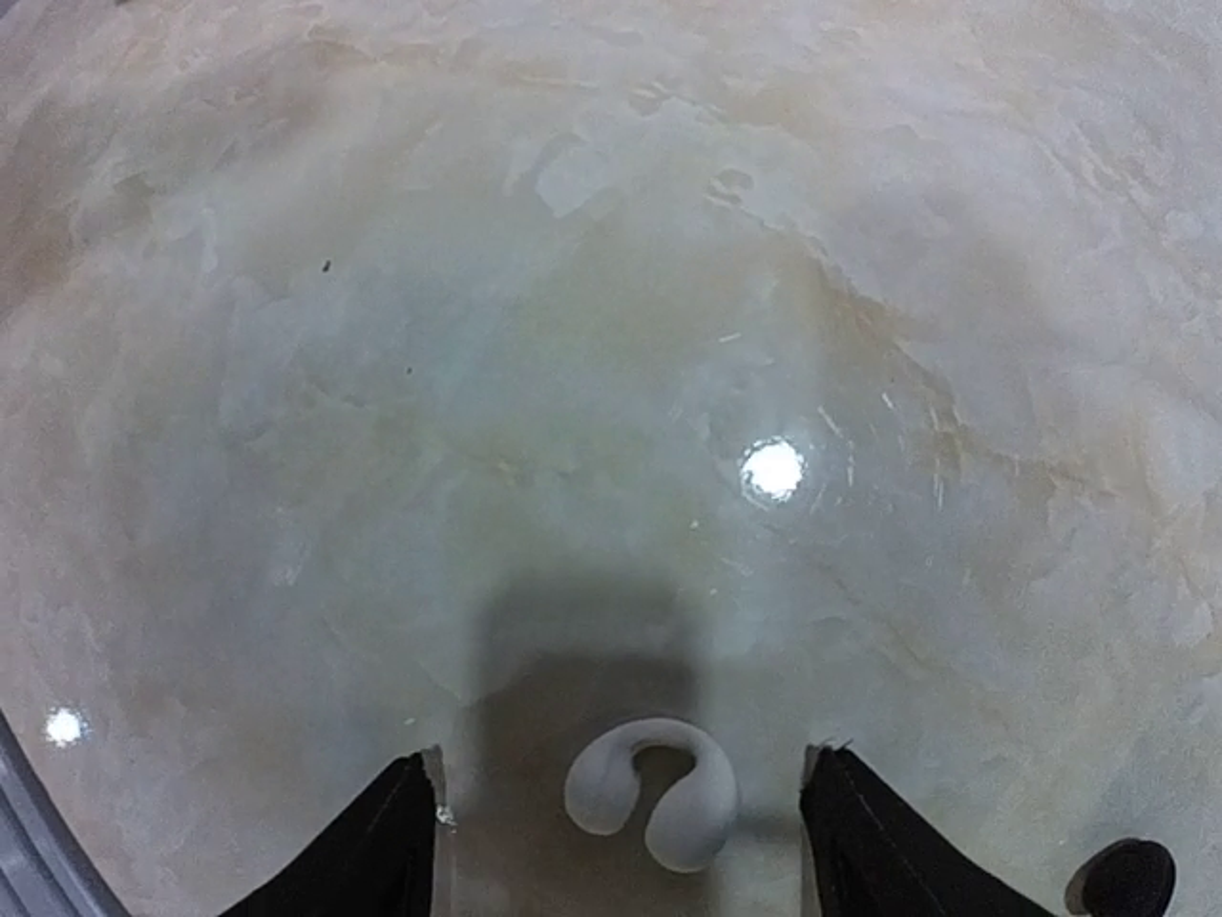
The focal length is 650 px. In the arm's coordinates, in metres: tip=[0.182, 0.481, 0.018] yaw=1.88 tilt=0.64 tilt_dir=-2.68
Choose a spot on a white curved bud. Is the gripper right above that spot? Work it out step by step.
White curved bud: pixel (694, 820)
Spot straight below the gripper: (626, 780)
Gap right in the image ≈ 0.011 m
Gap up in the image ≈ -0.008 m
Image right, in the arm's axes = (cos(yaw), sin(yaw)) = (cos(1.88), sin(1.88)) = (-0.304, 0.953)
Image up, in the arm's axes = (-sin(yaw), cos(yaw)) = (-0.953, -0.304)
Move = gap right × image right + gap up × image up = 0.011 × (-0.304, 0.953) + (-0.008) × (-0.953, -0.304) = (0.004, 0.013) m
New position = tip + move = (0.182, 0.481) + (0.004, 0.013) = (0.186, 0.494) m
Distance to move = √(0.004² + 0.013²) = 0.014 m
Lined up (within 0.02 m)? 0.014 < 0.02, so yes
